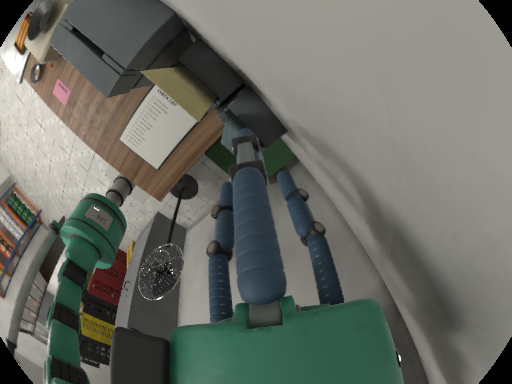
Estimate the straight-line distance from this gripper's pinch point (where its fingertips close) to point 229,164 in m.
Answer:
0.932

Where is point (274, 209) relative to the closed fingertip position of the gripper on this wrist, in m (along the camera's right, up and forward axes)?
(0.132, -0.141, 1.059)

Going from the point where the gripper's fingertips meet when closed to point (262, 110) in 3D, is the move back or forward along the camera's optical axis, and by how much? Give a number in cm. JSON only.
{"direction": "forward", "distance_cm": 8.2}

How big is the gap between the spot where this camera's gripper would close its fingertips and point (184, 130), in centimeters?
52.1

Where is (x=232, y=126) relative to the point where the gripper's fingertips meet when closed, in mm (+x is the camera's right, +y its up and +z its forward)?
(-30, 73, 58)

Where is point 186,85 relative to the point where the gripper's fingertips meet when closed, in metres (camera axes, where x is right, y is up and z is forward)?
(-0.084, 0.115, 0.007)

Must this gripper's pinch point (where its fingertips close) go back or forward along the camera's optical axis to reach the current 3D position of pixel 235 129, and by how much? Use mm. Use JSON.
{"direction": "forward", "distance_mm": 61}

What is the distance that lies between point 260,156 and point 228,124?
0.222 ft

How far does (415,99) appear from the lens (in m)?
0.017

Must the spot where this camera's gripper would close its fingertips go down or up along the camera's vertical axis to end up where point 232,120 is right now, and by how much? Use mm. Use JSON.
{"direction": "up", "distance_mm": 91}

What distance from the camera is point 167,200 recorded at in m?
1.797

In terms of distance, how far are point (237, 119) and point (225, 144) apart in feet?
0.428

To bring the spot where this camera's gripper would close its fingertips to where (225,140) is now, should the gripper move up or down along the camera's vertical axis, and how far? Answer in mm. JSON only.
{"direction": "up", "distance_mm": 37}

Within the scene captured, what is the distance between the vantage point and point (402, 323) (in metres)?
0.358

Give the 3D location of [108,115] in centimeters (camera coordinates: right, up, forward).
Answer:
(-57.0, 29.6, 47.1)

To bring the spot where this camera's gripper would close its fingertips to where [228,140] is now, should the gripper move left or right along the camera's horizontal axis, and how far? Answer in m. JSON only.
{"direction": "left", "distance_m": 0.028}

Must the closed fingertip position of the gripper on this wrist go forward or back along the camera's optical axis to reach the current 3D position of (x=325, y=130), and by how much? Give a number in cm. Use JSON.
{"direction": "back", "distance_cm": 9.1}

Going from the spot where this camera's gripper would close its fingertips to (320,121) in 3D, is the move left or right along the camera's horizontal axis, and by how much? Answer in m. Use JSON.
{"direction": "right", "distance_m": 0.035}

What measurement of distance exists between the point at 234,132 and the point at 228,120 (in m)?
0.027

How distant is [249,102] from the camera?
0.810ft
